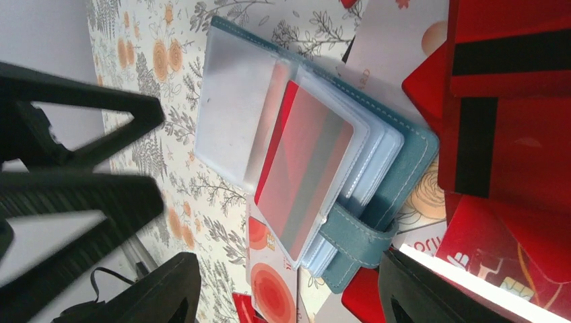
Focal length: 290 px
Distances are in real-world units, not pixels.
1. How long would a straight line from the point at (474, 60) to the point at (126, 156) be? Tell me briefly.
~52.4 centimeters
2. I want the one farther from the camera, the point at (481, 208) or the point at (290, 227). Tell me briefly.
The point at (290, 227), it's more distant.
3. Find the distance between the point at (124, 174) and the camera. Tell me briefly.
The camera is 8.6 centimeters from the point at (124, 174).
